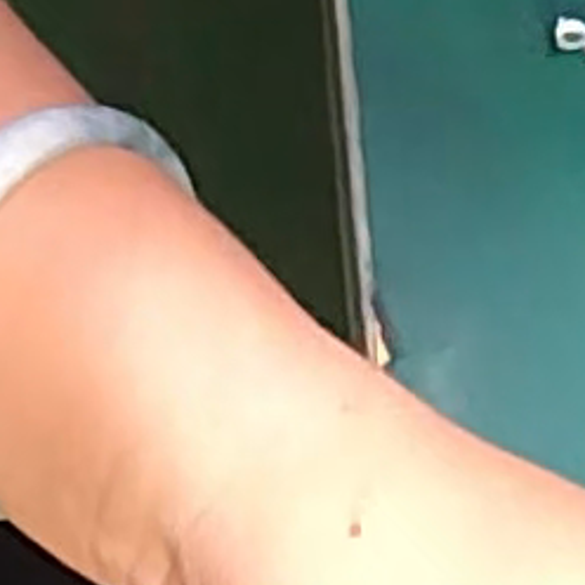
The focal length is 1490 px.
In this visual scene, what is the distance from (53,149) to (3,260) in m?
0.021

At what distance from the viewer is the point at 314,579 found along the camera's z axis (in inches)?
6.82

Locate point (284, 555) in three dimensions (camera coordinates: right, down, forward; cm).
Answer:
(-0.1, 3.0, 17.5)

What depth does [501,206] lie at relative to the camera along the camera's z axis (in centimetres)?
27.2

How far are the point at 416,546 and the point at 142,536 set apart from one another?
40 millimetres

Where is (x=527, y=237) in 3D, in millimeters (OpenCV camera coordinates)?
(42, -10, 270)

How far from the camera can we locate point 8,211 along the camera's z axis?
217mm

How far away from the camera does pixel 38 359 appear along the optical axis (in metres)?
0.206

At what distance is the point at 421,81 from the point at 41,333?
0.105 m

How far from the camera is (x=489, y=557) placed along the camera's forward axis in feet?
0.580

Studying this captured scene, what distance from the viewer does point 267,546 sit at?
6.95 inches

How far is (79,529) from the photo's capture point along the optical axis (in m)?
0.210

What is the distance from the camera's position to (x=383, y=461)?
182 mm

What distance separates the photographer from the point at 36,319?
20.8 cm

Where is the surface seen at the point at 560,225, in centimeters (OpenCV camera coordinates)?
(4.8, -1.2, 27.1)

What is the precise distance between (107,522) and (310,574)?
0.040 meters
